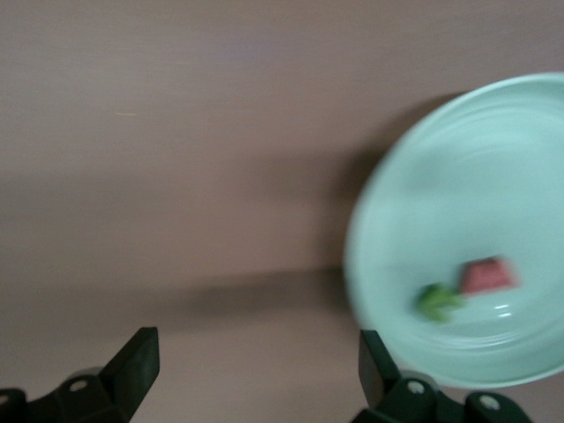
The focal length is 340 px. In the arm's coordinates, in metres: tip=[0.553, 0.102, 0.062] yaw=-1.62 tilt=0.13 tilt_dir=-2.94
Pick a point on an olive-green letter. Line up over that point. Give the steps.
Olive-green letter: at (438, 300)
Spot straight below the gripper: (263, 276)
Error right in the image: about 0.118 m
Error up in the image: about -0.018 m
Image right, in the arm's axes = (cos(yaw), sin(yaw)) = (cos(-1.62), sin(-1.62)) = (-0.049, -0.999)
Image up, in the arm's axes = (-sin(yaw), cos(yaw)) = (0.999, -0.049)
Move = error right * image right + error up * image up = 0.118 * (-0.049, -0.999) + (-0.018) * (0.999, -0.049) = (-0.024, -0.117) m
New position = tip + move = (0.553, 0.102) + (-0.024, -0.117) = (0.529, -0.015) m
Distance to move = sqrt((-0.024)^2 + (-0.117)^2) = 0.119 m
Already lined up (within 0.02 m)? 0.119 >= 0.02, so no
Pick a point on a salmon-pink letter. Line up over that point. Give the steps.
Salmon-pink letter: at (486, 274)
Spot straight below the gripper: (263, 276)
Error right in the image: about 0.150 m
Error up in the image: about 0.000 m
Image right, in the arm's axes = (cos(yaw), sin(yaw)) = (cos(-1.62), sin(-1.62)) = (-0.049, -0.999)
Image up, in the arm's axes = (-sin(yaw), cos(yaw)) = (0.999, -0.049)
Move = error right * image right + error up * image up = 0.150 * (-0.049, -0.999) + 0.000 * (0.999, -0.049) = (-0.007, -0.150) m
New position = tip + move = (0.553, 0.102) + (-0.007, -0.150) = (0.546, -0.048) m
Distance to move = sqrt((-0.007)^2 + (-0.150)^2) = 0.150 m
Already lined up (within 0.02 m)? 0.150 >= 0.02, so no
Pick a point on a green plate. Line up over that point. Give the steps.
Green plate: at (493, 185)
Spot straight below the gripper: (263, 276)
Error right in the image: about 0.148 m
Error up in the image: about 0.060 m
Image right, in the arm's axes = (cos(yaw), sin(yaw)) = (cos(-1.62), sin(-1.62)) = (-0.049, -0.999)
Image up, in the arm's axes = (-sin(yaw), cos(yaw)) = (0.999, -0.049)
Move = error right * image right + error up * image up = 0.148 * (-0.049, -0.999) + 0.060 * (0.999, -0.049) = (0.053, -0.151) m
New position = tip + move = (0.553, 0.102) + (0.053, -0.151) = (0.606, -0.049) m
Distance to move = sqrt(0.053^2 + (-0.151)^2) = 0.160 m
Already lined up (within 0.02 m)? 0.160 >= 0.02, so no
